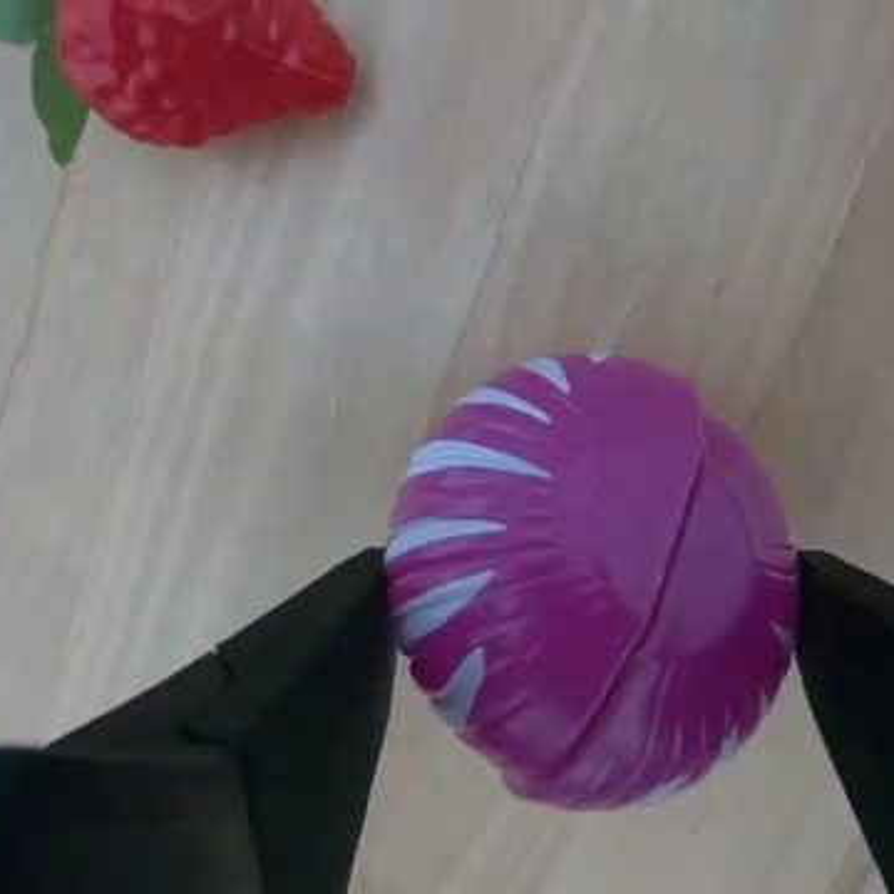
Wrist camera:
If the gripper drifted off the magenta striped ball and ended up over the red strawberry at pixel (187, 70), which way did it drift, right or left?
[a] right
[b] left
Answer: b
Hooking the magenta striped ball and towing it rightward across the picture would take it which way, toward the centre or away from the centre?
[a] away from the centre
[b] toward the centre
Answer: a
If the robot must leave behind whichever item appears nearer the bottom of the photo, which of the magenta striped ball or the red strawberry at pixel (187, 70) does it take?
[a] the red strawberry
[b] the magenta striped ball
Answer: a
